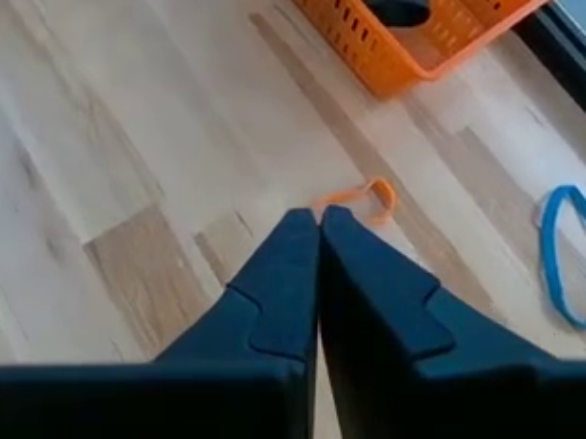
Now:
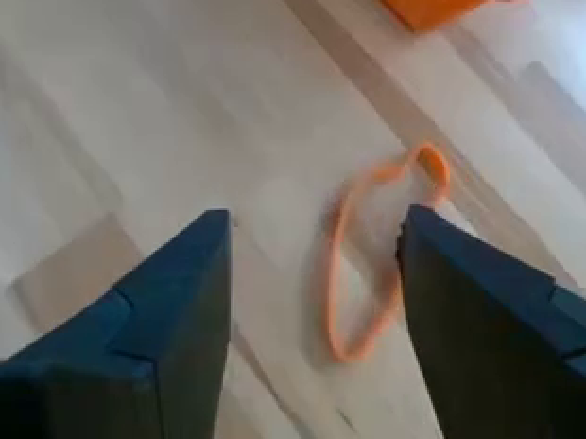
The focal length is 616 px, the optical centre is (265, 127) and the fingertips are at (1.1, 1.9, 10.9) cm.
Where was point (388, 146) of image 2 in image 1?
[352, 177]
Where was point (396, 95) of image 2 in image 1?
[361, 142]
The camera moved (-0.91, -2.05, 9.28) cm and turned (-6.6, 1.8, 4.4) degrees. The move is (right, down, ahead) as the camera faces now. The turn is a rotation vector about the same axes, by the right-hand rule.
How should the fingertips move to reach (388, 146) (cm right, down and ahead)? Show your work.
Same point in image 1: (352, 177)
Lens distortion: small
Corrected for the turn = (352, 177) rotated by (6.6, -1.8, -4.4) degrees = (333, 100)
Parallax in x = 333 - 388 = -55 px
Pixels from centre = 333 - 265 = 68 px
Depth = (focal length * move right - pixels from centre * move ahead) / parallax = (616 * (-0.91) - 68 * 9.28) / (-55) = (-560.56 - 631.04) / (-55) = -1191.6 / (-55) = 21.7 cm
Right of the camera = (x - centre x) * depth / focal length = (388 - 265) * 21.7 / 616 = 4.3 cm
Down from the camera = (y - centre y) * depth / focal length = (146 - 127) * 21.7 / 616 = 0.7 cm
Offset = (right, down, depth) - fingertips = (4.3, 0.7, 21.7) - (1.1, 1.9, 10.9) = (3.2, -1.2, 10.8) cm
Between the fingers? no
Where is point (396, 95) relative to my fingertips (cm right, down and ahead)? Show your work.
Same point in image 1: (361, 142)
Lens distortion: small
Corrected for the turn = (361, 142) rotated by (6.6, -1.8, -4.4) degrees = (340, 64)
Parallax in x = 340 - 396 = -56 px
Pixels from centre = 340 - 265 = 75 px
Depth = (focal length * move right - pixels from centre * move ahead) / parallax = (616 * (-0.91) - 75 * 9.28) / (-56) = (-560.56 - 696) / (-56) = -1256.56 / (-56) = 22.4 cm
Right of the camera = (x - centre x) * depth / focal length = (396 - 265) * 22.4 / 616 = 4.8 cm
Down from the camera = (y - centre y) * depth / focal length = (95 - 127) * 22.4 / 616 = -1.2 cm
Offset = (right, down, depth) - fingertips = (4.8, -1.2, 22.4) - (1.1, 1.9, 10.9) = (3.7, -3.1, 11.5) cm
Between the fingers? no
